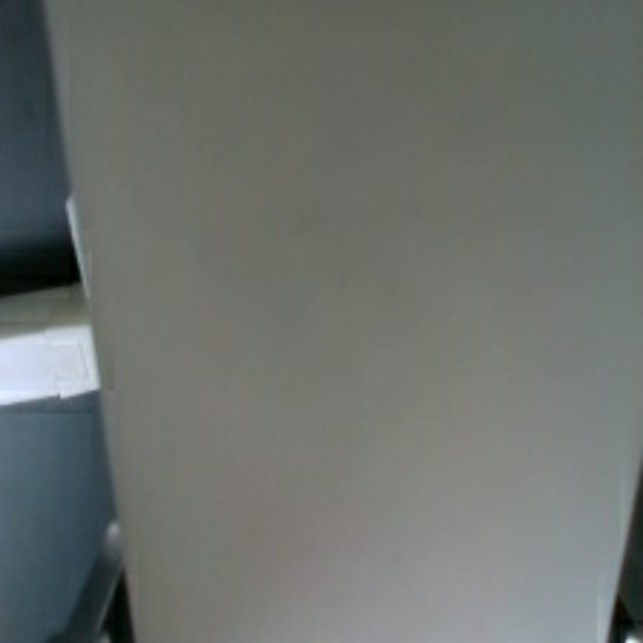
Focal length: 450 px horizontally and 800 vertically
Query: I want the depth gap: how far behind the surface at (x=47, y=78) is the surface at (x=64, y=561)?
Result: 7.0 cm
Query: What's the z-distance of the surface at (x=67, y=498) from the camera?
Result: 27.1 cm
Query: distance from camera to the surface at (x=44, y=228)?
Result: 23.3 cm
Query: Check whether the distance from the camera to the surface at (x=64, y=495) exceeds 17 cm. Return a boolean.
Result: True
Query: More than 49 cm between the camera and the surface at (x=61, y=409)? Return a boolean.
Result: False
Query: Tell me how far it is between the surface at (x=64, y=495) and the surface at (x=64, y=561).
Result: 3.0 cm
